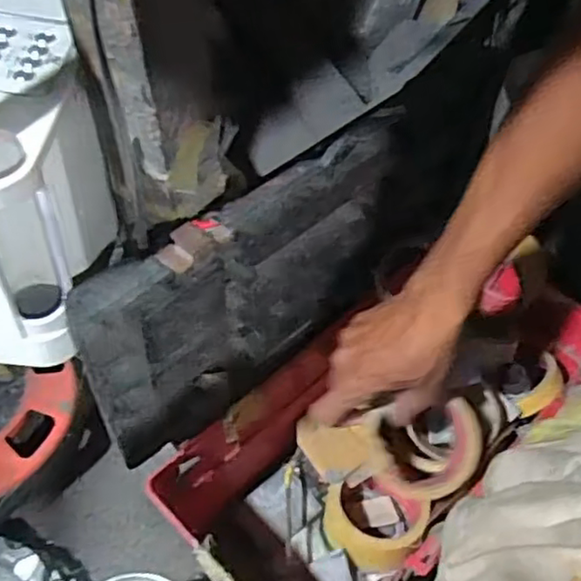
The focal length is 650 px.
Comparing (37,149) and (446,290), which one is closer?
(37,149)

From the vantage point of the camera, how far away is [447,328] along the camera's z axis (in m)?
0.46

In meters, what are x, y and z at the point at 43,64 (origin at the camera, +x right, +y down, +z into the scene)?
(-0.131, -0.121, 0.348)

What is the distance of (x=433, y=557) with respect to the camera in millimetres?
501

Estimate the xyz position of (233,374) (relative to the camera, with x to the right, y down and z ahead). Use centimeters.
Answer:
(-4.8, 7.1, 55.2)

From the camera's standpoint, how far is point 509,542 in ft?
0.92

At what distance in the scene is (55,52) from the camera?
13.93 inches

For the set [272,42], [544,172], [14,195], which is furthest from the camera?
[272,42]

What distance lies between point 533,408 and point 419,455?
11.3 centimetres

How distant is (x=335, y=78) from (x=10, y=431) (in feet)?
2.05

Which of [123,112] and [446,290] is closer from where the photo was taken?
[123,112]

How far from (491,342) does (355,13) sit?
54.8 cm

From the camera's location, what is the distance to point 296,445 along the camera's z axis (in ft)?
2.16

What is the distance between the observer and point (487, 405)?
0.59 metres

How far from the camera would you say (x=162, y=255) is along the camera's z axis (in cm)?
38.4

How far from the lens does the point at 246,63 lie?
91.4cm

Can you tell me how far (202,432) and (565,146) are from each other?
13.47 inches

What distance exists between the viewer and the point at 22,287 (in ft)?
1.31

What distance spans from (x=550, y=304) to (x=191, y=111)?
1.425 ft

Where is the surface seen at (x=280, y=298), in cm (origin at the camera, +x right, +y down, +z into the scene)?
(-0.8, 0.6, 54.0)

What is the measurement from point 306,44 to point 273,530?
65.5 centimetres

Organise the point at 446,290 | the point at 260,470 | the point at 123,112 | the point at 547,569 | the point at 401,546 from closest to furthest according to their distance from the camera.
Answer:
the point at 547,569 → the point at 123,112 → the point at 446,290 → the point at 401,546 → the point at 260,470
